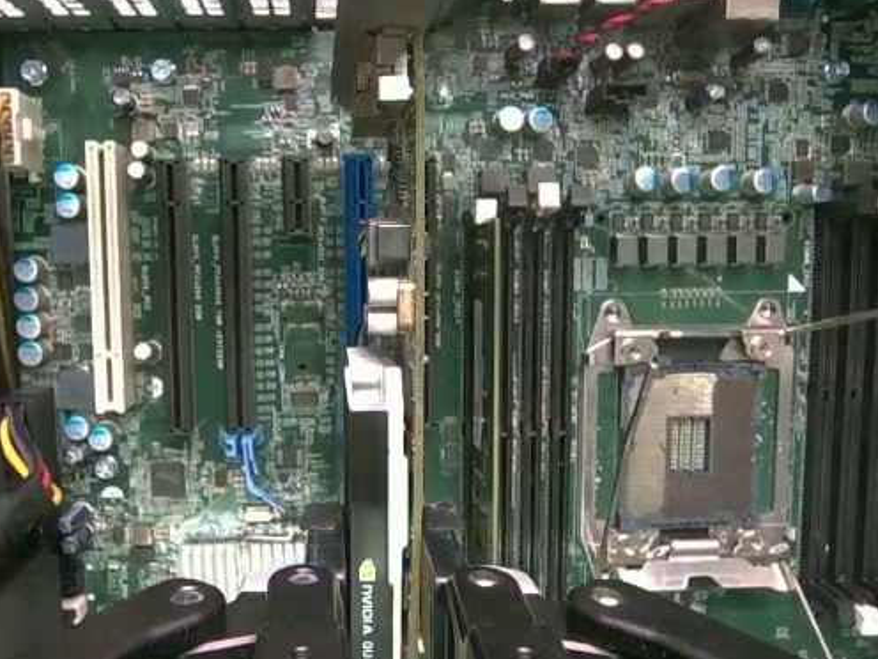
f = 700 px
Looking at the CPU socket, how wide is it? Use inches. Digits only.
3.1
